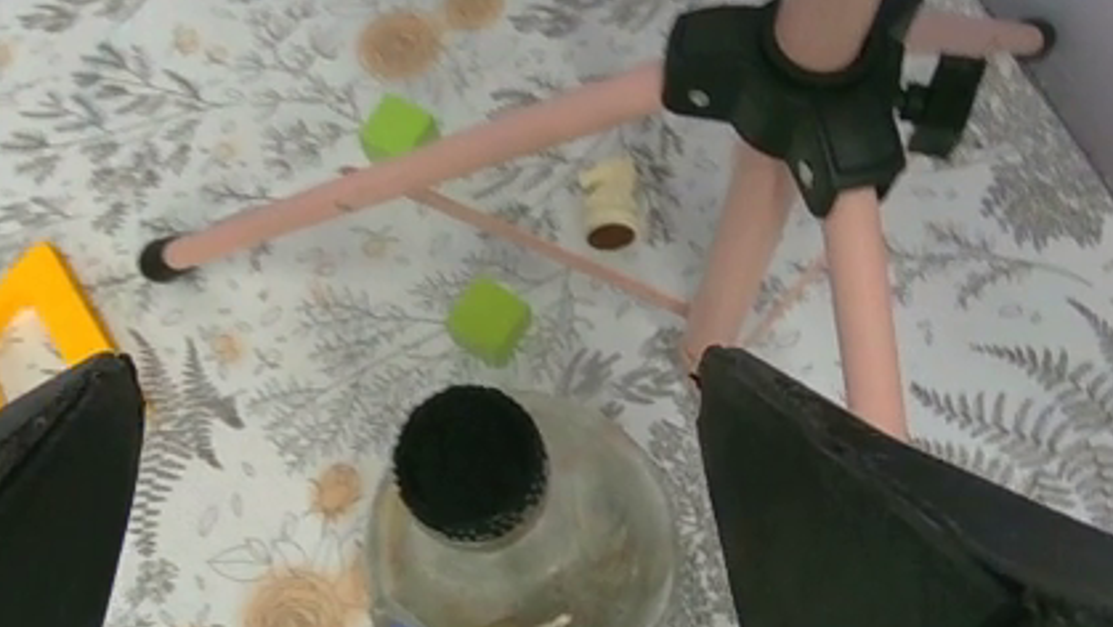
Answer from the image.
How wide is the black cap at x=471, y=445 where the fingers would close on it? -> 2.8 cm
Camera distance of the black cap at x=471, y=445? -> 21.3 cm
